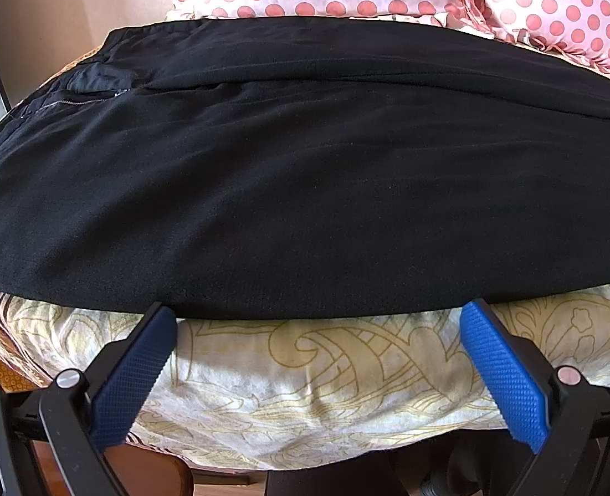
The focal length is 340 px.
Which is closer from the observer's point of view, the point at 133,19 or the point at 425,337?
the point at 425,337

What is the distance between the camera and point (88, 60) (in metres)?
0.329

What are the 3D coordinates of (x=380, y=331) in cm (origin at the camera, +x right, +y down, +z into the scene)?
(2.5, 2.9, 11.2)

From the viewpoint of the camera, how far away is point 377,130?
18.6 cm

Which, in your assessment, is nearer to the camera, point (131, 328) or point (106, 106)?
point (131, 328)

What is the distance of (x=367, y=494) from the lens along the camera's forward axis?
22.7 centimetres

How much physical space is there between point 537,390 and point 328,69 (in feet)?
0.785

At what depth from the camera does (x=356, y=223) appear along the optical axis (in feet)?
0.452

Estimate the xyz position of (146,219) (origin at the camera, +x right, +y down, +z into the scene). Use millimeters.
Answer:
(-70, -11, 138)

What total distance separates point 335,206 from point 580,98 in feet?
0.912

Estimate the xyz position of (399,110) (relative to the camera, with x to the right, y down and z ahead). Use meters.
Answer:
(0.061, -0.088, 0.201)

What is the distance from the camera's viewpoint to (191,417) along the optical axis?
121 mm

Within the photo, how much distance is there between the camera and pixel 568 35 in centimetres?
33.2

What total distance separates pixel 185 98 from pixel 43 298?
16.9 cm

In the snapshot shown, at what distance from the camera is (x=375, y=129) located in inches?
7.32

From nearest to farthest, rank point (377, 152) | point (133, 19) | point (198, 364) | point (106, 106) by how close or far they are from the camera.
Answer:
point (198, 364), point (377, 152), point (106, 106), point (133, 19)

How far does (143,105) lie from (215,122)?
0.068 m

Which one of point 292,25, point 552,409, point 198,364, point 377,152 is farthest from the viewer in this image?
point 292,25

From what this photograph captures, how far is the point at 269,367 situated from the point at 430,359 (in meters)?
0.054

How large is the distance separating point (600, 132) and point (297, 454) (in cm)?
31.3

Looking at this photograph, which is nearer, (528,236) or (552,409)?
(552,409)

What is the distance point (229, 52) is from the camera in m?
0.252

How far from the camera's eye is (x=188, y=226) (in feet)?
0.444
